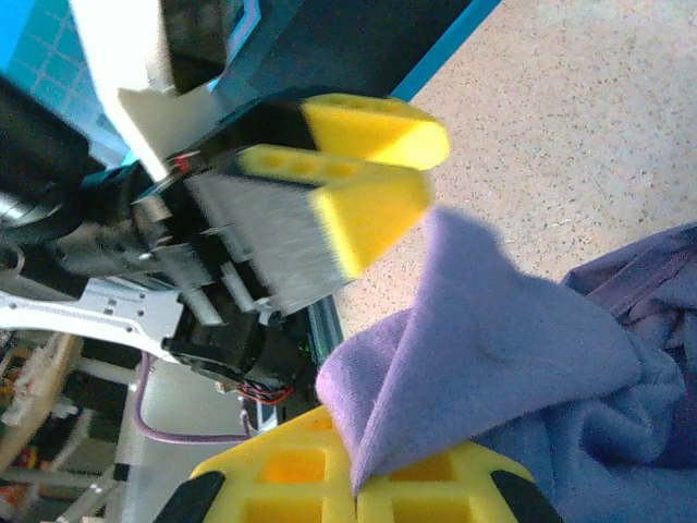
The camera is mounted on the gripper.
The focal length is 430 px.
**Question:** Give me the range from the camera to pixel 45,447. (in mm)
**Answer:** 2653

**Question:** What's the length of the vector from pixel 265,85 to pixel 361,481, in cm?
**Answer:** 62.0

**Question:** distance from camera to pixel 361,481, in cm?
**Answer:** 6.0

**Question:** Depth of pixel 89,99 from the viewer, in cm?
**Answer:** 56.4

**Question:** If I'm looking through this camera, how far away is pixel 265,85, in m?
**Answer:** 0.598

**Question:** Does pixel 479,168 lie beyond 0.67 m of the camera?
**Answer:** no

